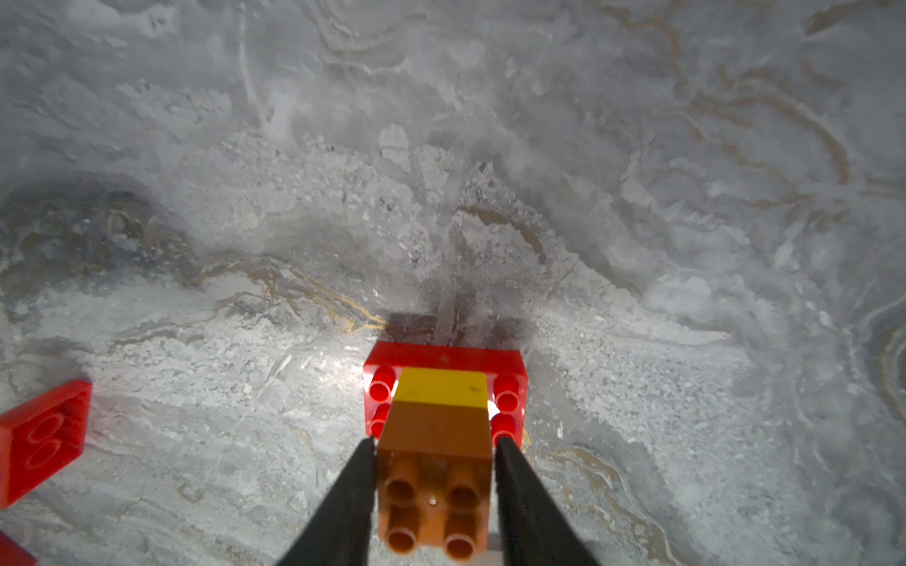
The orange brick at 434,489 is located 1.3 cm from the end effector's fingertips.
